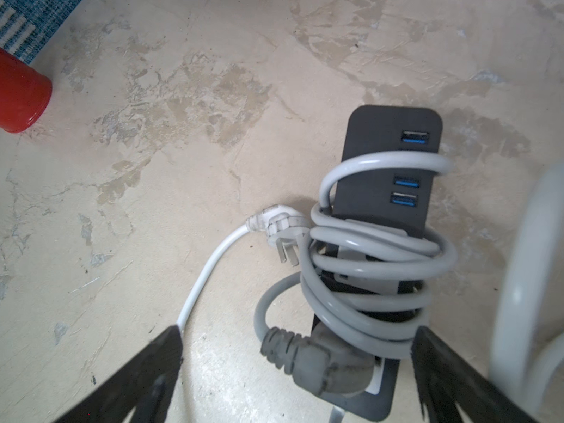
the spot at pixel (167,34) camera distance (millimetres)	322
distance from the spot at pixel (306,251) to the spot at pixel (253,288) (millimetres)	88
the spot at pixel (166,142) depth beyond the spot at pixel (253,288) (millimetres)	73
